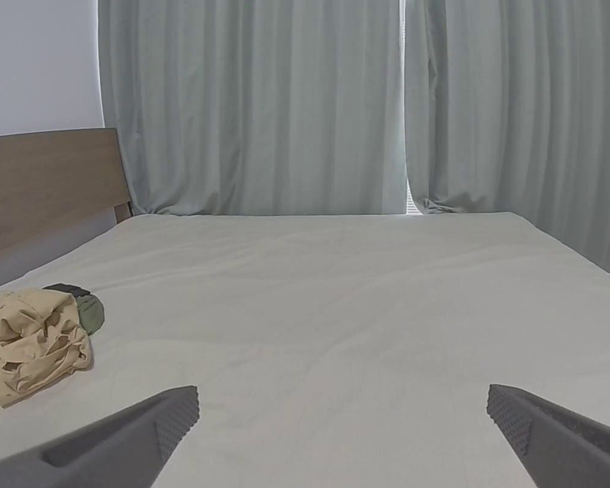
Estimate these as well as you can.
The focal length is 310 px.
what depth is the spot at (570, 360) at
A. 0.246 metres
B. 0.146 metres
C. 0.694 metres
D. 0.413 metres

D

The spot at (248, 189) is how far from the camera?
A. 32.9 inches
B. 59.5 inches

B

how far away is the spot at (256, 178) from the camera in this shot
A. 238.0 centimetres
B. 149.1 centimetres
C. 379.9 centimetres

B

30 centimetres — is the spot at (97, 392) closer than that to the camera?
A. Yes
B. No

B

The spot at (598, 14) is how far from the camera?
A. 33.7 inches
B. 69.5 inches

A

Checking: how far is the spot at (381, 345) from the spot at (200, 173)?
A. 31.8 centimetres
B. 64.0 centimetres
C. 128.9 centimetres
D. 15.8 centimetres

C

